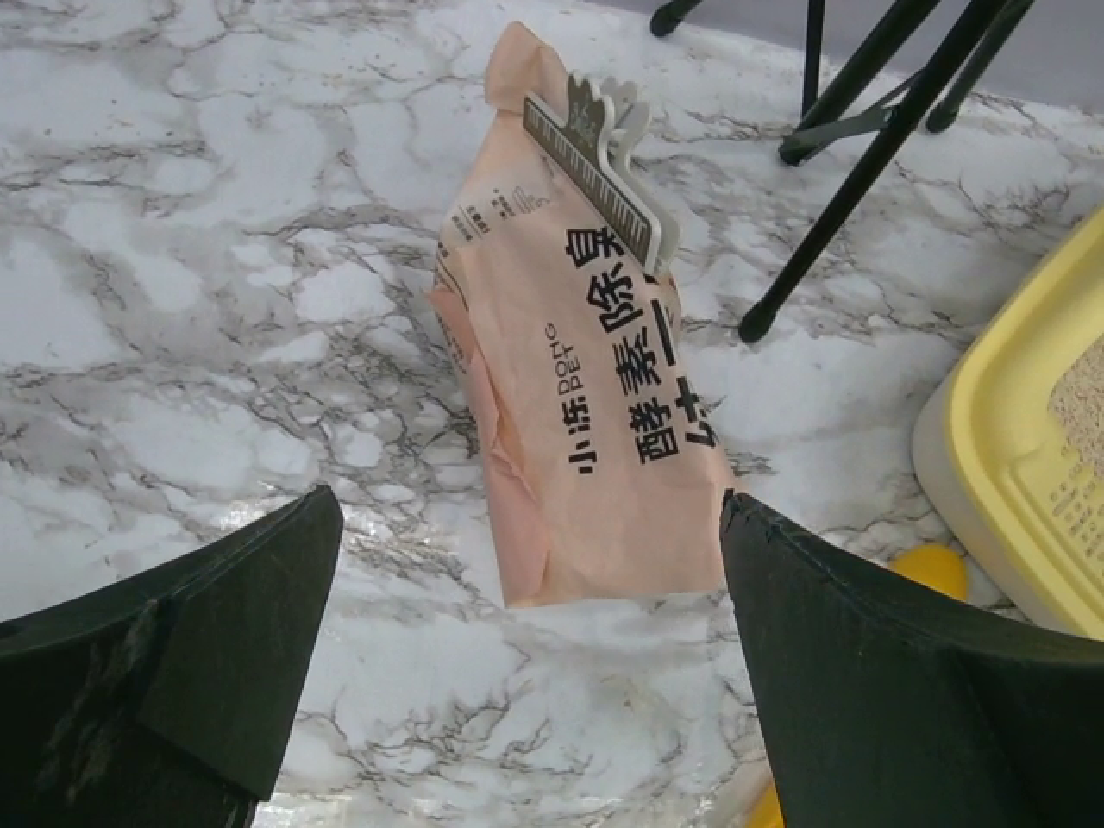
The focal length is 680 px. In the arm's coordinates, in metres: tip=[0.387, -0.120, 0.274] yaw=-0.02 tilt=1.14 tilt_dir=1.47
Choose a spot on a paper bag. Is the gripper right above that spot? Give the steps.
Paper bag: pixel (608, 473)
Spot straight below the gripper: (470, 564)
Error right in the picture: about 0.047 m
Error up in the picture: about 0.029 m
Picture right, in the arm's axes = (cos(yaw), sin(yaw)) = (cos(-0.02), sin(-0.02)) = (1.000, -0.020)
Picture up, in the arm's axes = (-sin(yaw), cos(yaw)) = (0.020, 1.000)
Move = error right * picture right + error up * picture up = 0.047 * (1.000, -0.020) + 0.029 * (0.020, 1.000) = (0.048, 0.028) m
New position = tip + move = (0.387, -0.120) + (0.048, 0.028) = (0.435, -0.092) m
Length of the move = sqrt(0.048^2 + 0.028^2) = 0.056 m
Lined up (within 0.02 m)? 0.056 >= 0.02, so no
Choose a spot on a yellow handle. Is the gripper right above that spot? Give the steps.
Yellow handle: pixel (928, 564)
Spot straight below the gripper: (470, 564)
Error right in the picture: about 0.287 m
Error up in the picture: about 0.001 m
Picture right, in the arm's axes = (cos(yaw), sin(yaw)) = (cos(-0.02), sin(-0.02)) = (1.000, -0.020)
Picture up, in the arm's axes = (-sin(yaw), cos(yaw)) = (0.020, 1.000)
Move = error right * picture right + error up * picture up = 0.287 * (1.000, -0.020) + 0.001 * (0.020, 1.000) = (0.287, -0.005) m
New position = tip + move = (0.387, -0.120) + (0.287, -0.005) = (0.674, -0.125) m
Length of the move = sqrt(0.287^2 + (-0.005)^2) = 0.287 m
Lined up (within 0.02 m)? 0.287 >= 0.02, so no
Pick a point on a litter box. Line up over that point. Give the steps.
Litter box: pixel (1006, 475)
Spot straight below the gripper: (470, 564)
Error right in the picture: about 0.276 m
Error up in the picture: about 0.043 m
Picture right, in the arm's axes = (cos(yaw), sin(yaw)) = (cos(-0.02), sin(-0.02)) = (1.000, -0.020)
Picture up, in the arm's axes = (-sin(yaw), cos(yaw)) = (0.020, 1.000)
Move = error right * picture right + error up * picture up = 0.276 * (1.000, -0.020) + 0.043 * (0.020, 1.000) = (0.277, 0.037) m
New position = tip + move = (0.387, -0.120) + (0.277, 0.037) = (0.664, -0.083) m
Length of the move = sqrt(0.277^2 + 0.037^2) = 0.279 m
Already lined up (within 0.02 m)? 0.279 >= 0.02, so no
